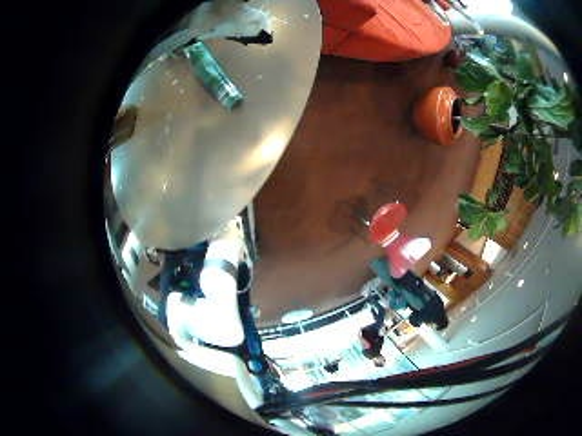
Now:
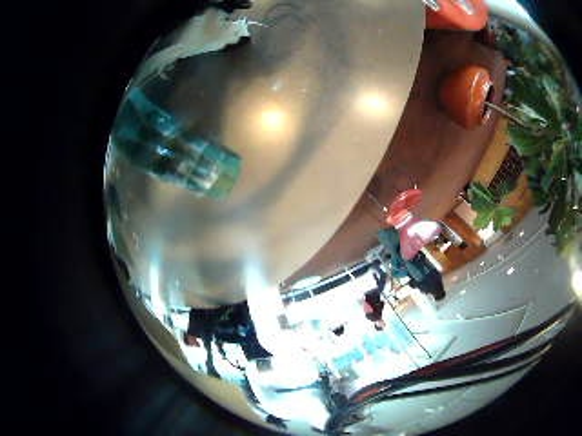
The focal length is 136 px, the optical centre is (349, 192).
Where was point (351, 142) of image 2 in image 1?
[283, 99]
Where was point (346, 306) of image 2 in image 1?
[341, 342]
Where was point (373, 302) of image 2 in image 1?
[371, 337]
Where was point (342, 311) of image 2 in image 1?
[337, 348]
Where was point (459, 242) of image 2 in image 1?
[464, 270]
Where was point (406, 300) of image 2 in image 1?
[413, 340]
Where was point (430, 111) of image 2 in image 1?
[406, 136]
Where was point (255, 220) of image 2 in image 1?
[237, 129]
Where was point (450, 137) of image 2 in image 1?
[432, 160]
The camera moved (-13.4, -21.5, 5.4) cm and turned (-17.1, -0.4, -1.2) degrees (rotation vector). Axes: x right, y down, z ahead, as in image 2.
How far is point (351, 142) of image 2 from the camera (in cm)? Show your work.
In image 1: (283, 99)
Lens distortion: too large to triangulate
Estimated depth: about 11.3 cm
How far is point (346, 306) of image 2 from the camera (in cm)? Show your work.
In image 1: (341, 342)
Lens distortion: too large to triangulate
Estimated depth: about 277.2 cm
